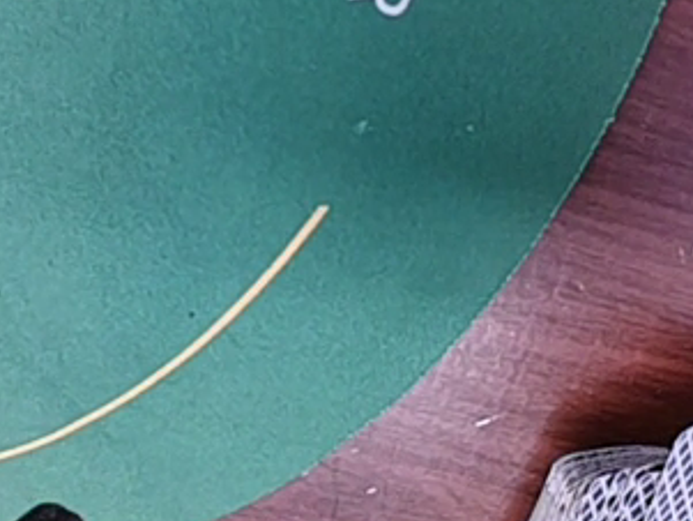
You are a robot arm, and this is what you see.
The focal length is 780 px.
Point (x=556, y=185) — depth? (Unit: millimeters) Roughly is fine. Reply in plain English.
Answer:
From the viewpoint of this photo, point (x=556, y=185) is 143 mm away.
does point (x=678, y=44) exceed 270 mm in distance from the camera
Answer:
No.
Is the gap between the camera and point (x=37, y=97) smaller than 60 mm?
Answer:
No.
Of point (x=602, y=245) and point (x=31, y=395), is the latter farther from the camera?
Answer:
Yes.
Estimate the distance from the camera to point (x=275, y=289). (Unit: millimeters) Roughly is fine. Reply in plain English.
Answer:
From the lens, point (x=275, y=289) is about 157 mm away.
Is point (x=574, y=402) out past 80 mm from the camera?
Answer:
Yes.
